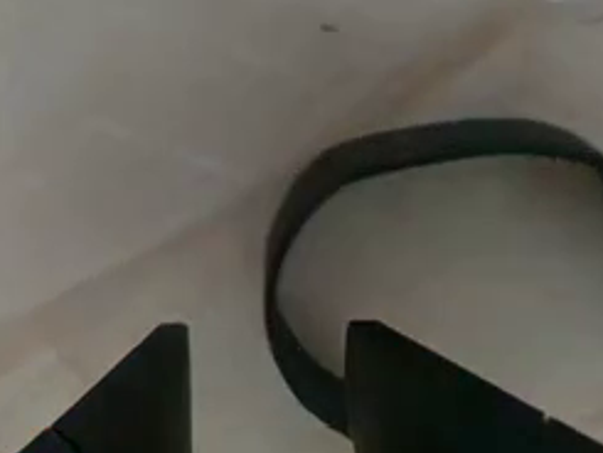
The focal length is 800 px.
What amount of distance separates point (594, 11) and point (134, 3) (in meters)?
0.063

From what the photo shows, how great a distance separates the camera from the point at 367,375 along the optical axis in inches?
3.77

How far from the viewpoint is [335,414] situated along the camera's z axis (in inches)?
5.20

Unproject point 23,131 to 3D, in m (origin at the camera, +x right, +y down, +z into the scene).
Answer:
(-0.041, -0.014, 0.114)

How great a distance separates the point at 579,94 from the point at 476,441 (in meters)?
0.064

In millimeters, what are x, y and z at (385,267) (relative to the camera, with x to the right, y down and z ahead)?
(12, 6, 125)

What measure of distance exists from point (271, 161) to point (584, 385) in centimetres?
6.2

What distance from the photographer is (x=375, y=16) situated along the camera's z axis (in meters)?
0.113

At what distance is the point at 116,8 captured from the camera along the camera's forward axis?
109 mm

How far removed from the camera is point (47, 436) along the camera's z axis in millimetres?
70

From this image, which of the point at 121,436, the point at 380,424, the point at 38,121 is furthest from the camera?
the point at 38,121

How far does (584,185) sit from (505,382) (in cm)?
3.4

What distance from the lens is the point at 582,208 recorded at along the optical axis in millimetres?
124

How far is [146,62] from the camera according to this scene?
11.2 cm

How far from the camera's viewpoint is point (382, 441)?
0.092 meters

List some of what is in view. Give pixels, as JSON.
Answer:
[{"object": "black rubber band", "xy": [478, 139]}]

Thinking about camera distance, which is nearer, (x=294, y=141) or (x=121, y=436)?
(x=121, y=436)

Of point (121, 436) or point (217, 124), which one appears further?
point (217, 124)
